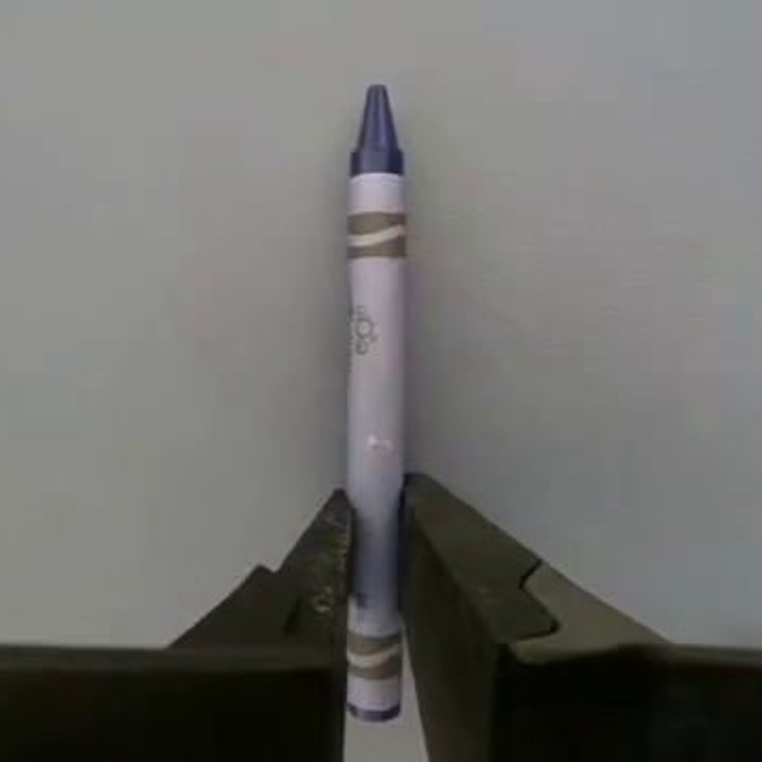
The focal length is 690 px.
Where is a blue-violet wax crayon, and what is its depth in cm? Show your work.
Pixel: (373, 363)
Endpoints: (374, 720), (379, 85)
Size in pixels = √((379 - 374)² + (720 - 85)²) = 635 px
Actual size ≈ 9.1 cm
Depth = focal length × actual size / size in pixels = 690 × 9.1 / 635 = 9.9 cm
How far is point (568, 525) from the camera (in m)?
0.109
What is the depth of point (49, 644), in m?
0.117
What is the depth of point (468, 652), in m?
0.062
